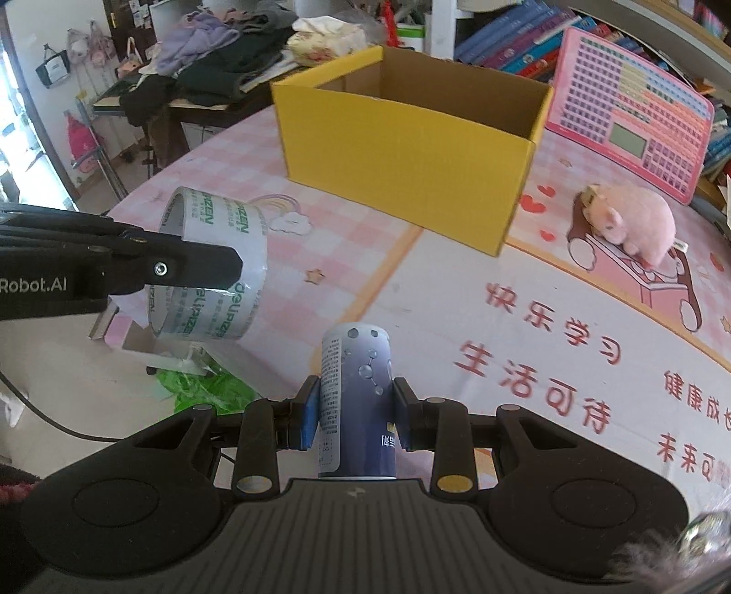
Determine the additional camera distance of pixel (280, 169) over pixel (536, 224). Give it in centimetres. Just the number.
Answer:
6.6
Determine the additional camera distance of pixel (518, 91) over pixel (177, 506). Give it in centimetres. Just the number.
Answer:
27.5
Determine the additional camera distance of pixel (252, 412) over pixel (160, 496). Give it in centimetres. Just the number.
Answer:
4.1
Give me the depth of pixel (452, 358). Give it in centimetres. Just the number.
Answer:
23.6
